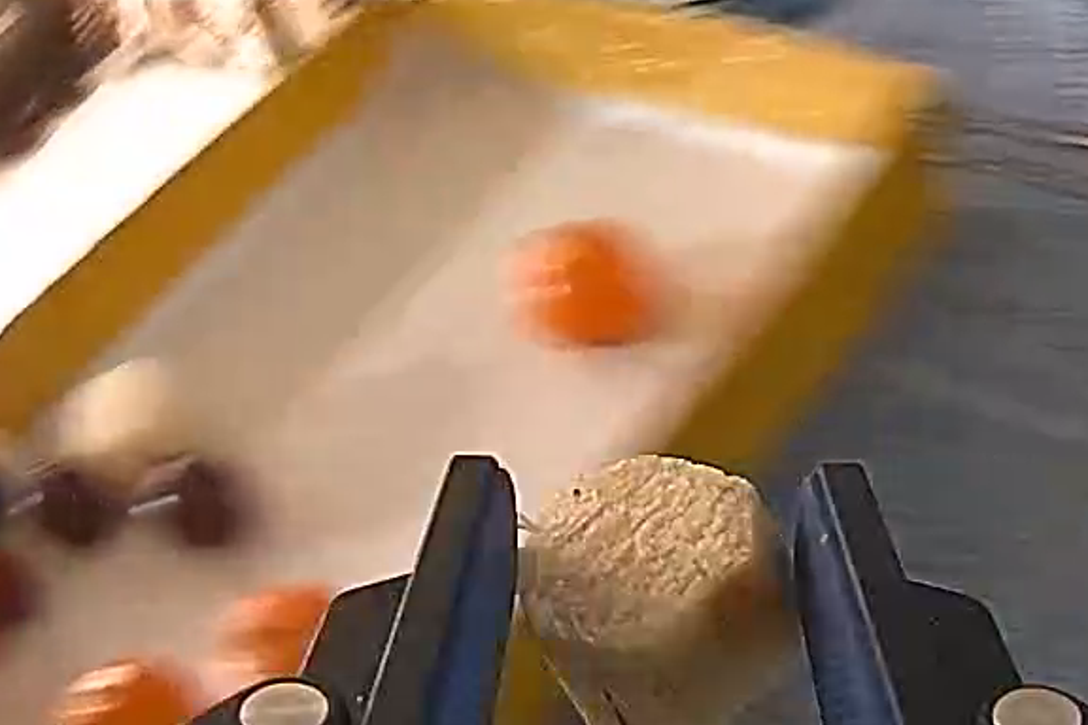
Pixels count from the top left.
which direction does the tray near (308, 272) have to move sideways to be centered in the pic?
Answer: right
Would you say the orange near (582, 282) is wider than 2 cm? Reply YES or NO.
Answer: YES
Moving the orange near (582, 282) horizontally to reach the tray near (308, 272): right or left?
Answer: left
